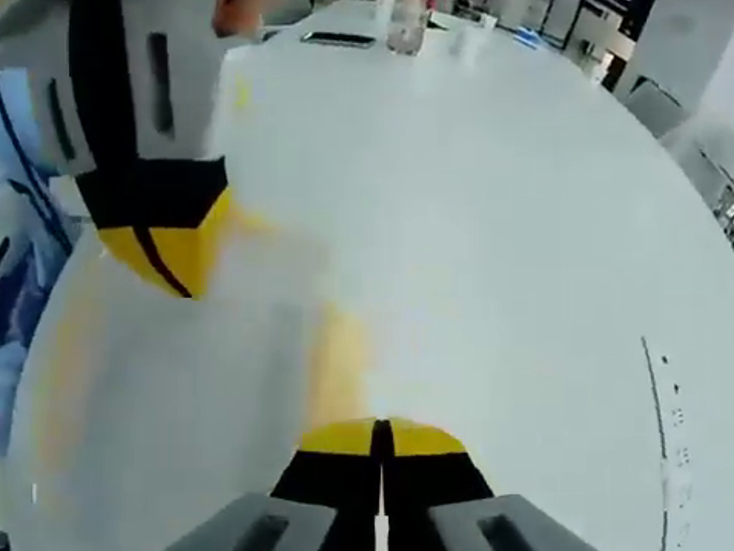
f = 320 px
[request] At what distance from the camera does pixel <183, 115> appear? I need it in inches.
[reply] 2.4
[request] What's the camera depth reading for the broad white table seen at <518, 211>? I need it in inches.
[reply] 12.2
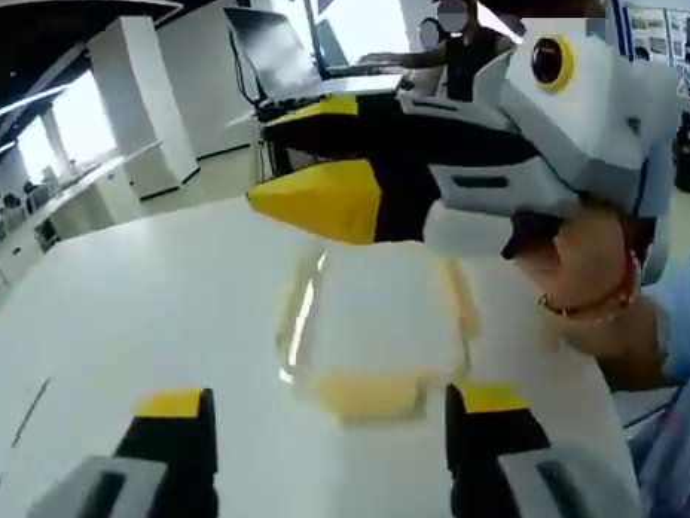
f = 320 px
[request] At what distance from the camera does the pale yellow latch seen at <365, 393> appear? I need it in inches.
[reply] 8.0
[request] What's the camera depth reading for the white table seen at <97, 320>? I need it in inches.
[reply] 13.0
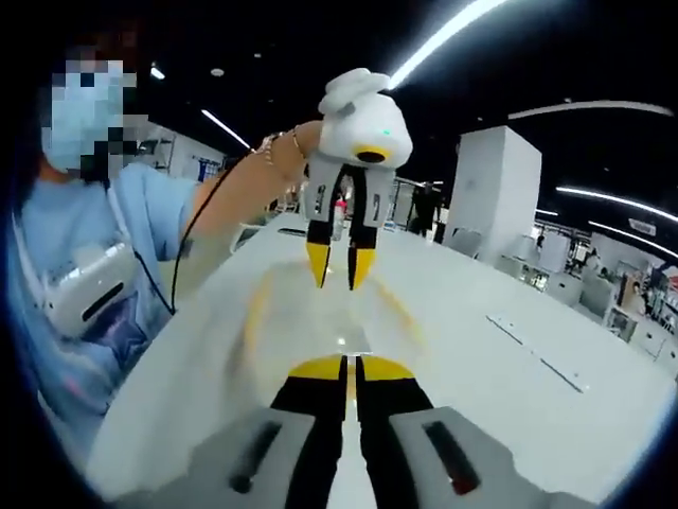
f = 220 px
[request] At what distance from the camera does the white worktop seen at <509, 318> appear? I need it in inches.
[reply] 16.7
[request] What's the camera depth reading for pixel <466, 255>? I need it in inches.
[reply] 69.1
